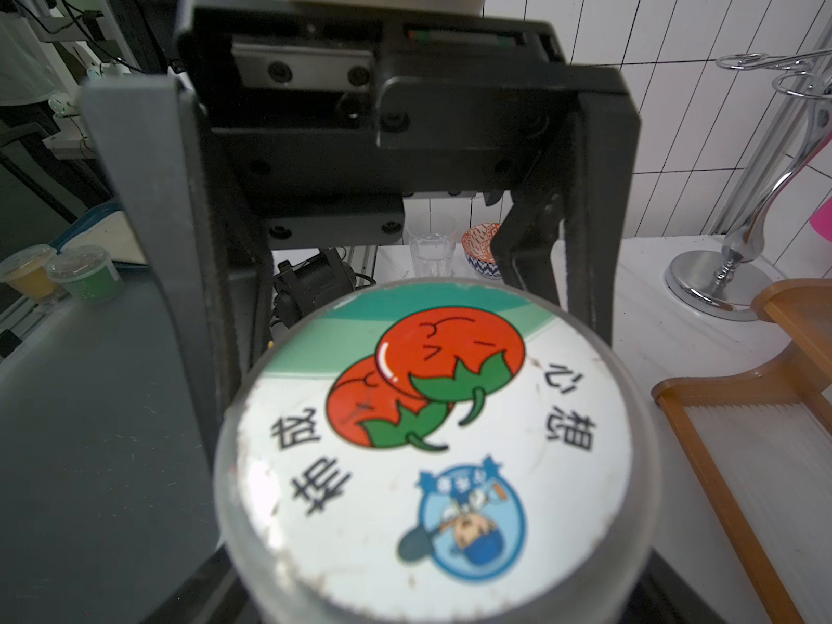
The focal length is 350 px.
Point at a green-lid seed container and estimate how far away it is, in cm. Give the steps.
Location: (80, 267)
Edge pixels: (71, 248), (95, 301)
Apparent size = √((95 - 71)² + (301 - 248)²) = 58 px
Physical size ≈ 9.8 cm
Depth = focal length × physical size / apparent size = 350 × 9.8 / 58 = 59.1 cm
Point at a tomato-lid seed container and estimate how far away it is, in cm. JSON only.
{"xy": [437, 479], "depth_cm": 5.4}
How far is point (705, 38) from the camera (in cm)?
53.7
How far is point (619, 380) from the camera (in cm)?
6.8
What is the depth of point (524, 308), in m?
0.079
